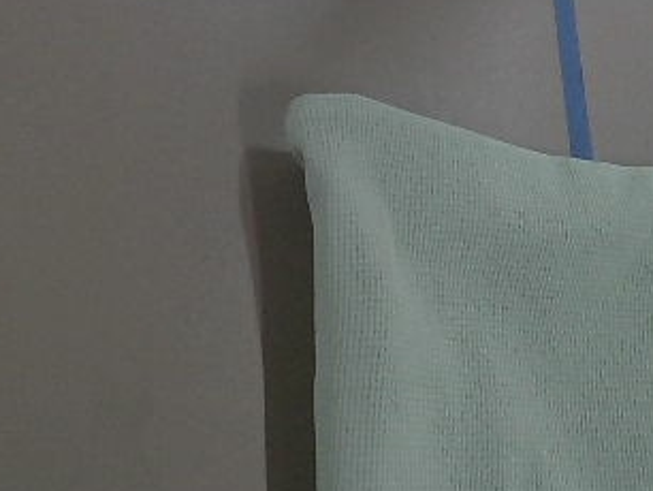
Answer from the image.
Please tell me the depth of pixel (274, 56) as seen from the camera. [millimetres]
373 mm

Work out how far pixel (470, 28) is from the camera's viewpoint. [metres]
0.412 m

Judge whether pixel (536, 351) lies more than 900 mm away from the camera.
Nope

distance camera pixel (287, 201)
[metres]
0.354 m

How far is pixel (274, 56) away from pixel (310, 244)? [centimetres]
7.5 cm

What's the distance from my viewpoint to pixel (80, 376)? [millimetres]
304 mm

